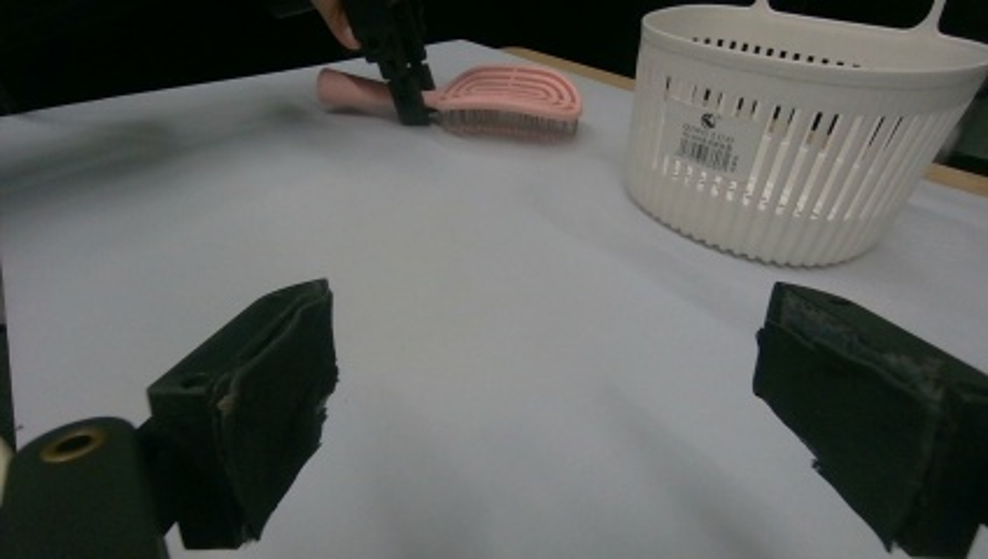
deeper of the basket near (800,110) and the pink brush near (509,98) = pink brush
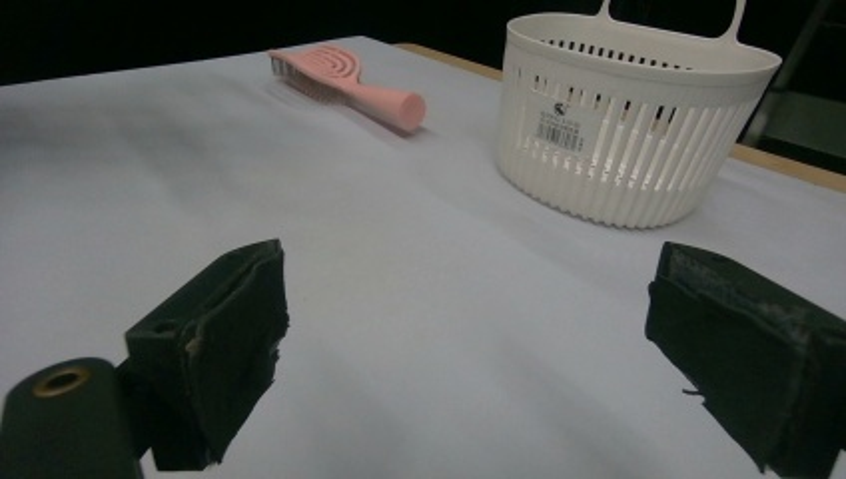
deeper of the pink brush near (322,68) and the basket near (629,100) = pink brush
